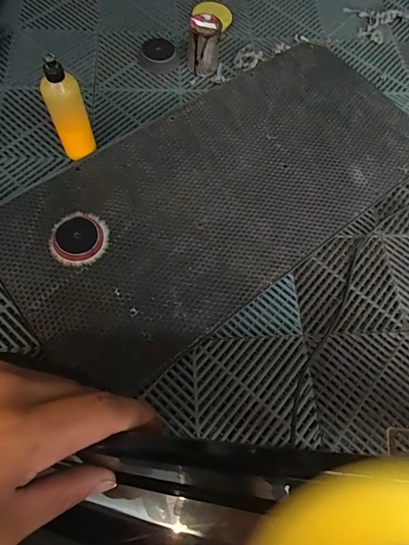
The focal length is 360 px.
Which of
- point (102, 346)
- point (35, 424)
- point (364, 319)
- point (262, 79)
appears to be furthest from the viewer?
point (262, 79)

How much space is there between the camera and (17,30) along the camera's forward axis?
0.93m

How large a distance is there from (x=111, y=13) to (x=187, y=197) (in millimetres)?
600

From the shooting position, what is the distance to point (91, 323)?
24.53 inches

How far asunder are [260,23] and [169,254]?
28.91 inches

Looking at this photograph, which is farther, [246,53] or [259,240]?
[246,53]

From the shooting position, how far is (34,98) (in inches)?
34.38

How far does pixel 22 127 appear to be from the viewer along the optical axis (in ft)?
2.66

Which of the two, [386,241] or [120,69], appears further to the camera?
[120,69]

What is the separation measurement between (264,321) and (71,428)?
53.3cm

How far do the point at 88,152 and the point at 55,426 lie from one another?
72.1 cm

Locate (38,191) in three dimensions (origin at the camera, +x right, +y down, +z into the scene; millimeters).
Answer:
(-333, -162, 729)

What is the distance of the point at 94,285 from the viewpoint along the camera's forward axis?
658mm

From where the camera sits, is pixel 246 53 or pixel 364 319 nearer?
pixel 364 319

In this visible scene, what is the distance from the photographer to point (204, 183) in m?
0.75

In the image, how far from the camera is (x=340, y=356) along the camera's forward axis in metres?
0.65

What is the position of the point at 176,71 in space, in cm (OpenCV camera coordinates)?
(-6.8, -48.5, 87.9)

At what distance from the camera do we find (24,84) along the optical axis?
0.86 m

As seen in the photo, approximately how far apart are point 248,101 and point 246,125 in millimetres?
75

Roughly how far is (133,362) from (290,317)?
0.960ft

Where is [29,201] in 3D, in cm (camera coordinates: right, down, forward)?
(-34.1, -13.9, 71.2)

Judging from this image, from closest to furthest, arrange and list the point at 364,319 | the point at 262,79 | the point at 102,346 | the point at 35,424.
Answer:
1. the point at 35,424
2. the point at 102,346
3. the point at 364,319
4. the point at 262,79

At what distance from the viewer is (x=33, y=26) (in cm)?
93.9
